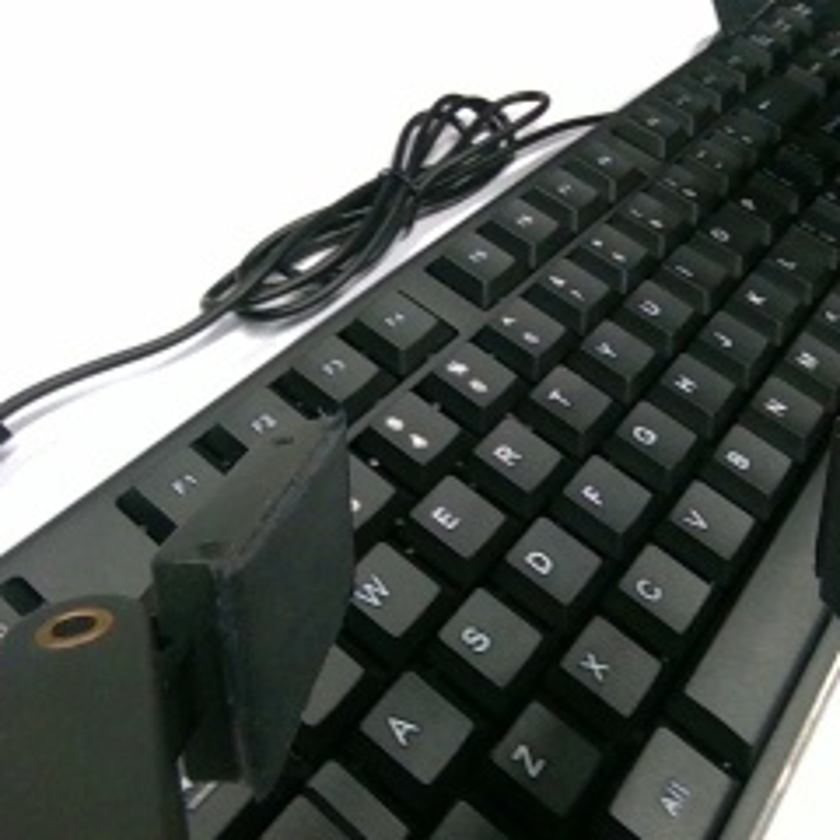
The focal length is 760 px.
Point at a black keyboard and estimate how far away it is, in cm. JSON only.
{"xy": [736, 281], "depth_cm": 20.1}
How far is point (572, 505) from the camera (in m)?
0.150
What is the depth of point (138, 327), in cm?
18.5
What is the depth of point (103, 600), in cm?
6.6
